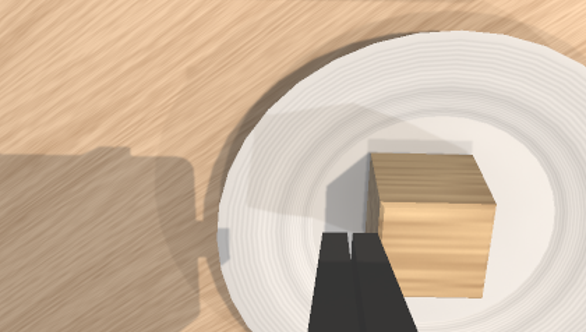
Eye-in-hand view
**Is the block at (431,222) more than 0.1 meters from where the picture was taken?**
yep

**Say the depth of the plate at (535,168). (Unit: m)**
~0.288 meters

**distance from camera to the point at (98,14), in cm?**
~26.5 centimeters

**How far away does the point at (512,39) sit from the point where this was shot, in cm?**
~25.0 centimeters

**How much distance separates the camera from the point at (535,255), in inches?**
~12.1 inches

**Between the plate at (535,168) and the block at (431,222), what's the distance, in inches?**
~2.5 inches

